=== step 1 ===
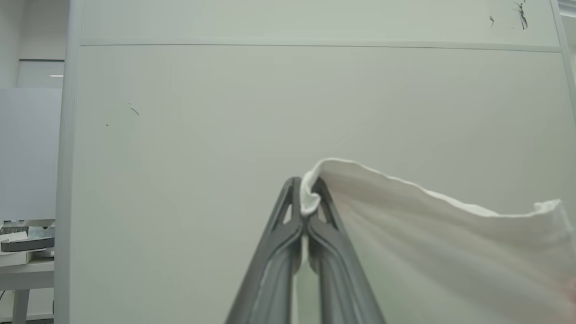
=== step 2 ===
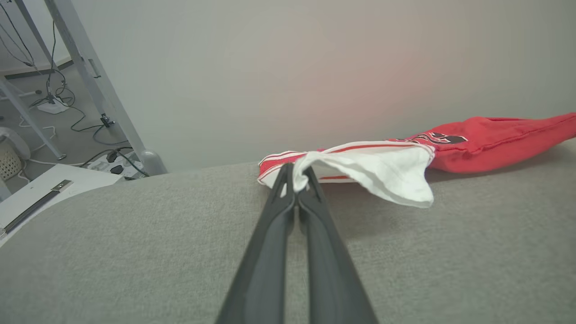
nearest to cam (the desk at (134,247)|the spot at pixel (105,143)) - The desk at (134,247).
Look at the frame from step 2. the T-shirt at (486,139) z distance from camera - 21.1 centimetres.
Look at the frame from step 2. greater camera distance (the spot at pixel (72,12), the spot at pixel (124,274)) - The spot at pixel (72,12).
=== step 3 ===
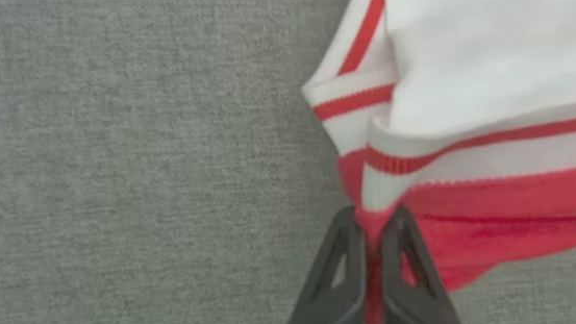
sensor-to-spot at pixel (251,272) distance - 13.3 centimetres.
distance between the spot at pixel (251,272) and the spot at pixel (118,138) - 4.7 centimetres.
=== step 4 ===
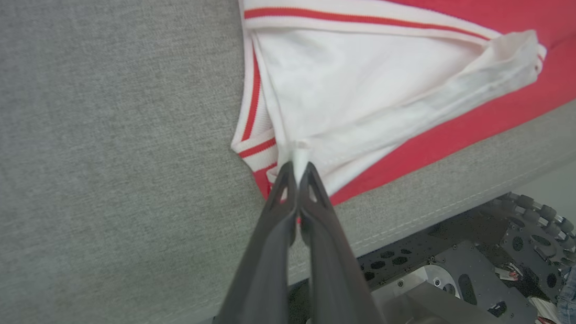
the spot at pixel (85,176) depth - 11.3 centimetres.
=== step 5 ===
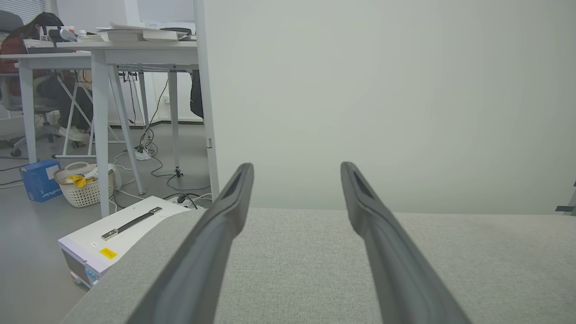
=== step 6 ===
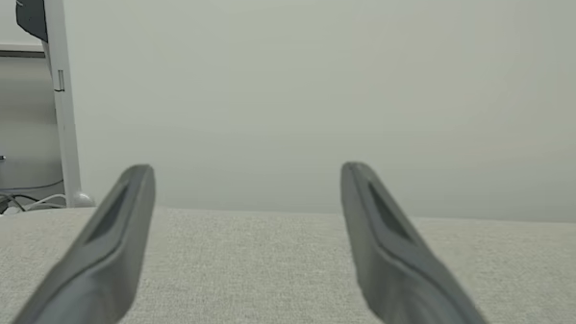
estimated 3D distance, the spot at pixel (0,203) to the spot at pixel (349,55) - 90.0 centimetres.
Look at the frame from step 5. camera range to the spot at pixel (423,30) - 50.3 centimetres.
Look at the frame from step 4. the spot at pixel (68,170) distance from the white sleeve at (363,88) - 14.9 centimetres.
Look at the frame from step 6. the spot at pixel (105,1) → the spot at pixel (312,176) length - 35.9 centimetres.
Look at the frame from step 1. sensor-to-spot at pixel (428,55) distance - 58.5 centimetres.
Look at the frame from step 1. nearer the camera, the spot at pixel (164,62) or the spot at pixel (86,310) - The spot at pixel (86,310).
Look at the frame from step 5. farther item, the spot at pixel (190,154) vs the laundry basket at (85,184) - The spot at pixel (190,154).
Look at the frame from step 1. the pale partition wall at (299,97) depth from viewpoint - 55.0 centimetres.
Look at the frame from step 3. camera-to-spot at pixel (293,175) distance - 13.4 centimetres.
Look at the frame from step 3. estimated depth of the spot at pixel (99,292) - 13.2 centimetres.
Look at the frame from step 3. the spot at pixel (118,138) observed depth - 13.2 centimetres.
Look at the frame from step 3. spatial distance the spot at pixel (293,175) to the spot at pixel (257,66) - 2.9 centimetres.
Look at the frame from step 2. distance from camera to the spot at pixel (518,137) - 20.8 centimetres.
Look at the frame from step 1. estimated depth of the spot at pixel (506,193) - 56.3 centimetres.
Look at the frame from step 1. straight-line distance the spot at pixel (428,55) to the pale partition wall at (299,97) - 28.0 centimetres.
